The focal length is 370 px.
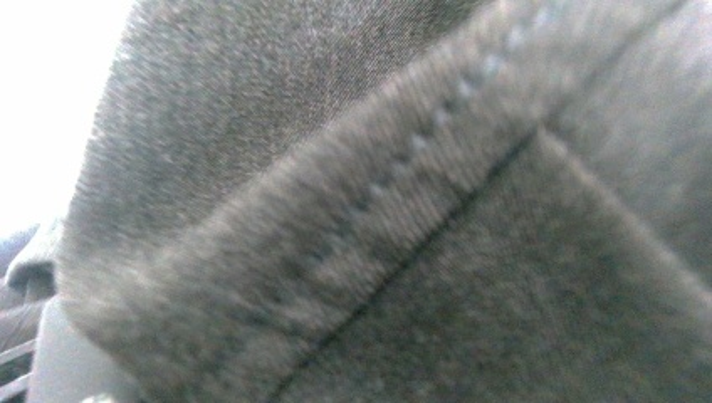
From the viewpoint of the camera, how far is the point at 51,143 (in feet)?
0.582

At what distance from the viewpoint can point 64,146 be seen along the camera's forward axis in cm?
17.9

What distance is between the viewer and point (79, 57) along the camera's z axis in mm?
203

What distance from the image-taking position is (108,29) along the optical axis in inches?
8.57

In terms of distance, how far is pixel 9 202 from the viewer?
0.159 metres

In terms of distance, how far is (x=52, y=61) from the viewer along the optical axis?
196mm

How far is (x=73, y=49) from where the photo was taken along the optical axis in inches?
8.01

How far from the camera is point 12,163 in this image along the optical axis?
0.167m

